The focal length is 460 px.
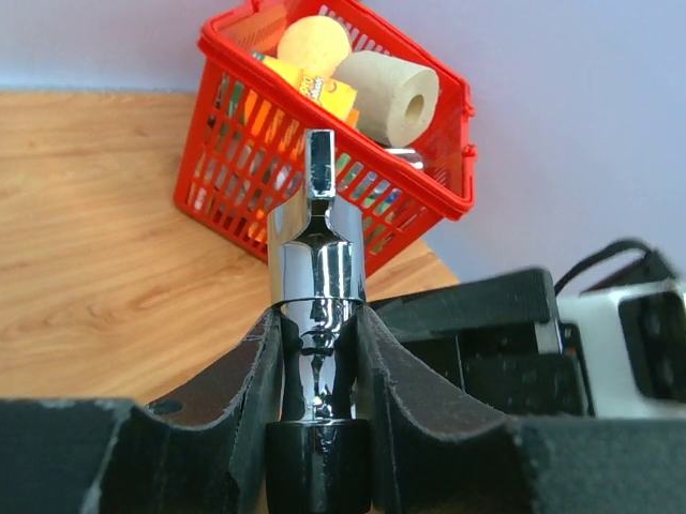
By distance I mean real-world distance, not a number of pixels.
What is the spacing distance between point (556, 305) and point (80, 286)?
43.2 cm

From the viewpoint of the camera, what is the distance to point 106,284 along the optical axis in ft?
1.53

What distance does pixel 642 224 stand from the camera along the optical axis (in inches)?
28.50

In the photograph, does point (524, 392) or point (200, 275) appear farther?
point (200, 275)

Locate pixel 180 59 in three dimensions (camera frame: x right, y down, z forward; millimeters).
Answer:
(-269, -326, 751)

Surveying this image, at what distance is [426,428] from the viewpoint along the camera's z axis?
6.2 cm

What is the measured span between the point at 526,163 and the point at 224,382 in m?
0.81

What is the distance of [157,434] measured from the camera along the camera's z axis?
0.04m

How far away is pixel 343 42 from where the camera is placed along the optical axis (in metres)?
0.67

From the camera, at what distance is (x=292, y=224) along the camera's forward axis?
0.13 metres

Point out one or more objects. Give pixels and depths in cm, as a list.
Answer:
- chrome faucet (315, 258): 12.6 cm

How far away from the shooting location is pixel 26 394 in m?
0.36

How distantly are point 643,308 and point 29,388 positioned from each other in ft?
1.41

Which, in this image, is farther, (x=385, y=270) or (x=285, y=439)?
(x=385, y=270)

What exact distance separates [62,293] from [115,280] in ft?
0.17

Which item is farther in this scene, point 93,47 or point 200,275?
point 93,47

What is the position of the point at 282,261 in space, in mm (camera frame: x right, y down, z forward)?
(-17, 1, 129)

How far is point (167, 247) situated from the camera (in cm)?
54.1
